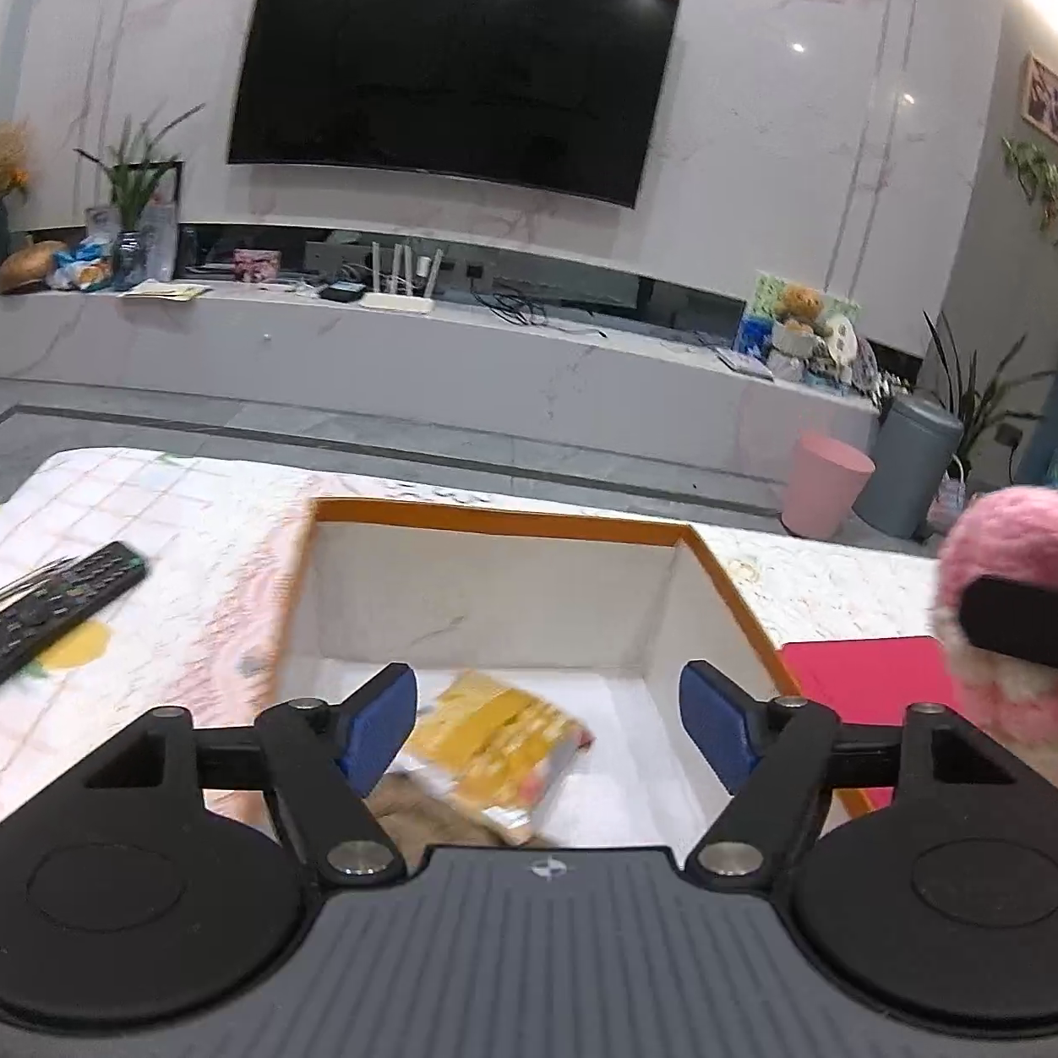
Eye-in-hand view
To set a block down between the black remote located at 22,636 and the yellow snack packet located at 491,742 in the image, which side of the yellow snack packet located at 491,742 should it go on, left or right?
left

If I crop a thin strip at a time from the right side, which of the yellow snack packet located at 491,742 or the black remote located at 22,636 stays in the picture longer?
the black remote

